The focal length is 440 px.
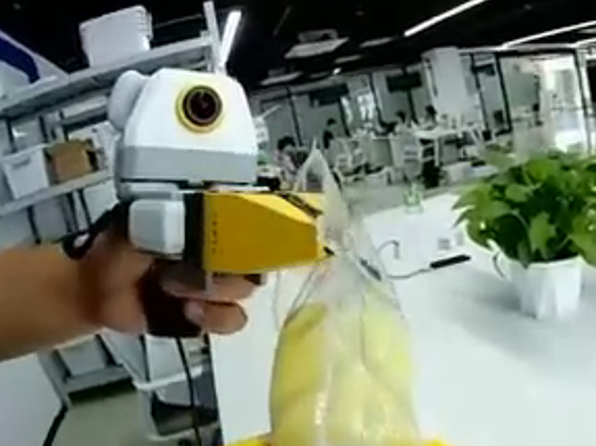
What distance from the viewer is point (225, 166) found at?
9.18 inches

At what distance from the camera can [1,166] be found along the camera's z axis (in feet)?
7.295

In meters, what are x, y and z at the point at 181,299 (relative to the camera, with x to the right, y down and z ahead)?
(-0.069, 0.045, 0.249)

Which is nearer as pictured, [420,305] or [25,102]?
[420,305]

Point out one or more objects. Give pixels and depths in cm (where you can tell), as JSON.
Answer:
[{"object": "potted plant", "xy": [555, 235], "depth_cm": 65.8}, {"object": "clear plastic bag", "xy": [339, 436]}]

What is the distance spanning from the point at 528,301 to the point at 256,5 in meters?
4.367

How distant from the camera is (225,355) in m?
0.948

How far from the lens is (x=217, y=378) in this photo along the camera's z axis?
33.59 inches

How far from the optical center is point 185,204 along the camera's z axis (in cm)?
16.1

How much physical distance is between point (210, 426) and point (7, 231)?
177.0 centimetres

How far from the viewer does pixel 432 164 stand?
18.611ft

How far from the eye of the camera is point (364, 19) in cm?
533.4

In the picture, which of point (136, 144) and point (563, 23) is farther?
point (563, 23)

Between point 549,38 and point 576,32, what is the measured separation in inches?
17.70

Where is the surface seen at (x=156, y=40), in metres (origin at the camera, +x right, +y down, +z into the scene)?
(-1.444, -1.835, 3.981)

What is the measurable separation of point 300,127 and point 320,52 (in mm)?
1060

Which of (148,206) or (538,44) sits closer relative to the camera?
(148,206)

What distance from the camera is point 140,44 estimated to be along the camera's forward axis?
7.495 feet
